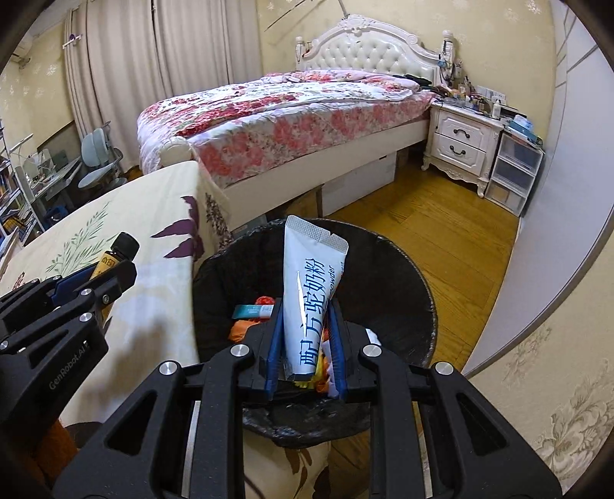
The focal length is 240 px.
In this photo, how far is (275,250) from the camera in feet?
1.10

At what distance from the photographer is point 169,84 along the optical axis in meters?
1.91

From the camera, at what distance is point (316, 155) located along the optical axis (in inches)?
35.97

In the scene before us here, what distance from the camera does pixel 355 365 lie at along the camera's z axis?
0.07 meters

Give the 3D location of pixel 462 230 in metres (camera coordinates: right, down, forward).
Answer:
(0.859, -0.096, 1.104)

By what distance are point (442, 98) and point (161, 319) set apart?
1.90m

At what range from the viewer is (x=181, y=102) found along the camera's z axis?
1.50 m

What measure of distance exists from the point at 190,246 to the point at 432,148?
175.0 cm

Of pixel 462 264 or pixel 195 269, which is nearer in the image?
pixel 195 269

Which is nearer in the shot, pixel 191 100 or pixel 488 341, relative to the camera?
pixel 488 341

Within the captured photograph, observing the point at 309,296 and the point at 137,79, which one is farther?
the point at 137,79

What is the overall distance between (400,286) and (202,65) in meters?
3.17

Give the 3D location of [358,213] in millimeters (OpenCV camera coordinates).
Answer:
(278, -183, 1254)

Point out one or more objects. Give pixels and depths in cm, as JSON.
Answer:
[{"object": "white powder sachet", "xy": [311, 291], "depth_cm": 10.7}, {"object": "bin", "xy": [406, 307], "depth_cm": 24.6}, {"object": "bottle", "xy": [114, 254], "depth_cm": 11.7}, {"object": "wood floor", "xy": [440, 230], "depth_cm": 111.6}]

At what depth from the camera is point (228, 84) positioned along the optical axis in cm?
237.6

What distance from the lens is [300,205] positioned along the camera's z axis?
107.4cm

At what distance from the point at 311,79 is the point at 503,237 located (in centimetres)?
172.8

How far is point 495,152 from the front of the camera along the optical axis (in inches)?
43.73
